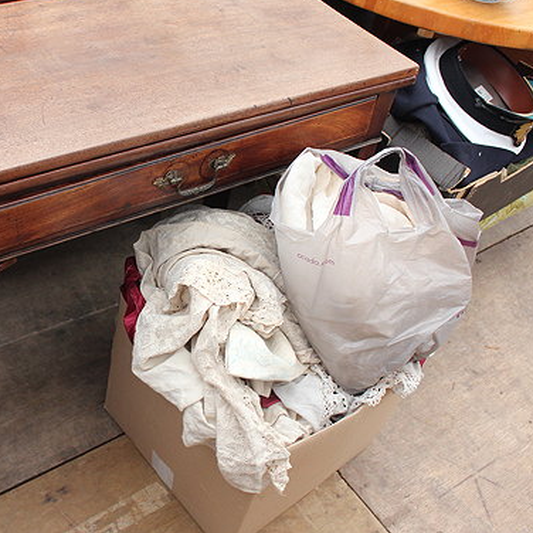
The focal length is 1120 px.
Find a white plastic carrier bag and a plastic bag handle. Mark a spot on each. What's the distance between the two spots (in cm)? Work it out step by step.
White plastic carrier bag: pixel (372, 261), depth ≈ 179.0 cm
Plastic bag handle: pixel (367, 163), depth ≈ 181.9 cm
Gap across the image ≈ 15.9 cm
Depth gap = 181.9 − 179.0 = 2.9 cm
Total distance = √(gap across the image² + depth gap²) = √(15.9² + 2.9²) = 16.2 cm
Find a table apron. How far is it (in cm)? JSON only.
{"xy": [150, 183], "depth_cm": 185.5}
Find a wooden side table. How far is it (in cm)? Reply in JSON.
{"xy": [88, 125], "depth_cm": 177.7}
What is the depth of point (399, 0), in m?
2.323
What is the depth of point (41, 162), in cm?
170.4
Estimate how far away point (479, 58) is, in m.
2.546
